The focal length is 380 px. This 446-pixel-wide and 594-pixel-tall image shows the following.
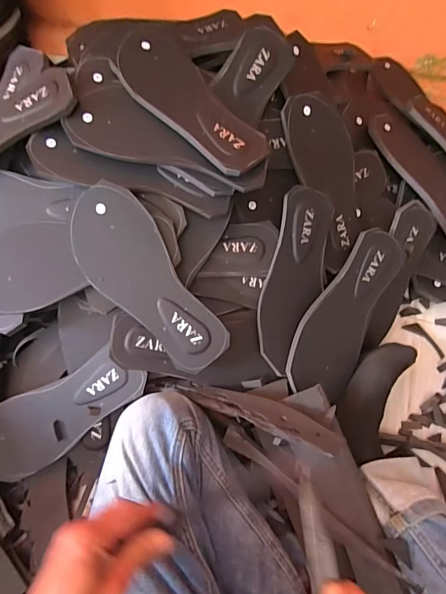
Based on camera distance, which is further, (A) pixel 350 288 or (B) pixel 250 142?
(A) pixel 350 288

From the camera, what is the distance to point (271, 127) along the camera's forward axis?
0.535m

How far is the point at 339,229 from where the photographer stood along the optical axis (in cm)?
54.1

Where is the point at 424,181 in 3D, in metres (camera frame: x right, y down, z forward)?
(0.328, -0.187, 0.611)

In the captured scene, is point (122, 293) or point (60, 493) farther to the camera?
point (60, 493)

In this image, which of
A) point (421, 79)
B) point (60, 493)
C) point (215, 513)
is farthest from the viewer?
point (421, 79)

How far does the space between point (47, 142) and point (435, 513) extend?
0.628 meters

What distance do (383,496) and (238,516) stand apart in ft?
0.562

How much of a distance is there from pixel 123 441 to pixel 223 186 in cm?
32.4

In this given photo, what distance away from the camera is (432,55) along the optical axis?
0.758 metres

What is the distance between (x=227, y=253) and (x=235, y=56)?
10.33 inches

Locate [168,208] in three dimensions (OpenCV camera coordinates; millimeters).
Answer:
(-69, -111, 475)

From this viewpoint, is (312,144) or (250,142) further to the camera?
(312,144)

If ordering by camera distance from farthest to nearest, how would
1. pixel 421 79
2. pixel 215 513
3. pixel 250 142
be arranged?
pixel 421 79 > pixel 250 142 > pixel 215 513

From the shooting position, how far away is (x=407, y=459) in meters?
0.483

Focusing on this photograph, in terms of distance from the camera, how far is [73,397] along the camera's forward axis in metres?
0.492

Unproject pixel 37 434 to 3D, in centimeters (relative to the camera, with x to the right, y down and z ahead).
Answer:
(-23.9, 17.8, 48.5)

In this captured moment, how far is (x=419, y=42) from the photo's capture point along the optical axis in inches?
29.54

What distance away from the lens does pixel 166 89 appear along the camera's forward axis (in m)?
0.477

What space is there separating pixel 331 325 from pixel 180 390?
0.217 m

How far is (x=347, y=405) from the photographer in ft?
1.627

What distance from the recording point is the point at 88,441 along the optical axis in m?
0.516

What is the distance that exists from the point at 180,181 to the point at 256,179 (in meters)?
0.096
